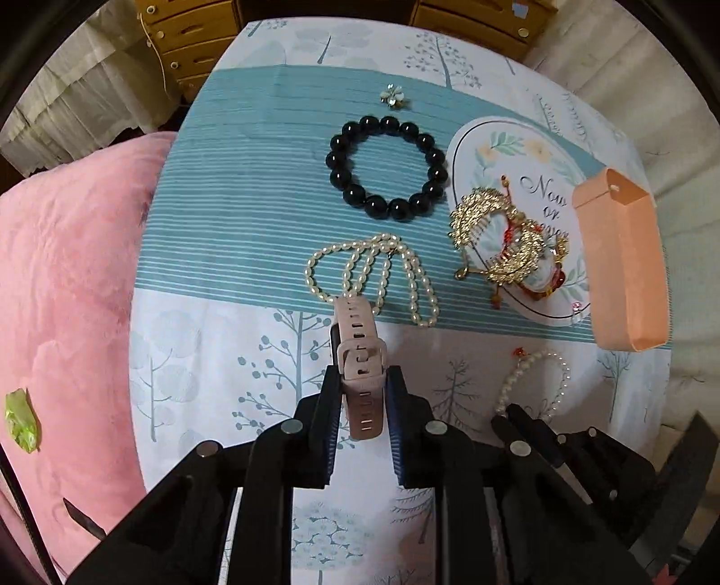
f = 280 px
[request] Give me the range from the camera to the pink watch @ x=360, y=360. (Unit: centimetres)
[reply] 11.2 centimetres
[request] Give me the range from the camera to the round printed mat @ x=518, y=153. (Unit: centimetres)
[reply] 19.8 centimetres
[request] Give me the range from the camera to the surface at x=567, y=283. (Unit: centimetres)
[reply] 19.1 centimetres
